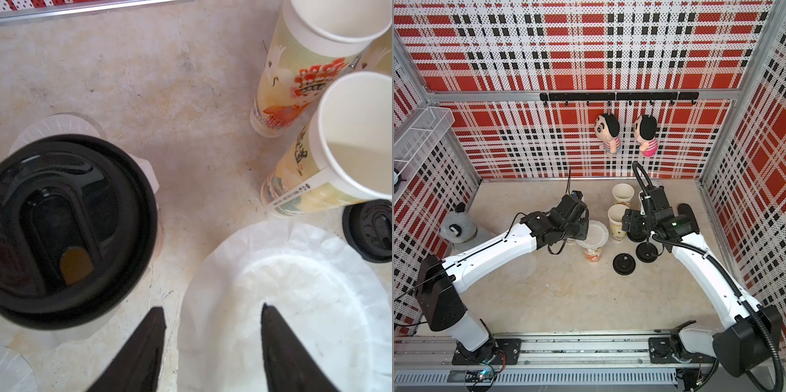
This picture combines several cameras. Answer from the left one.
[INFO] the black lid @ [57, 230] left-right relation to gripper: left
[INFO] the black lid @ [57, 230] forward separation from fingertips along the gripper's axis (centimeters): 1.8
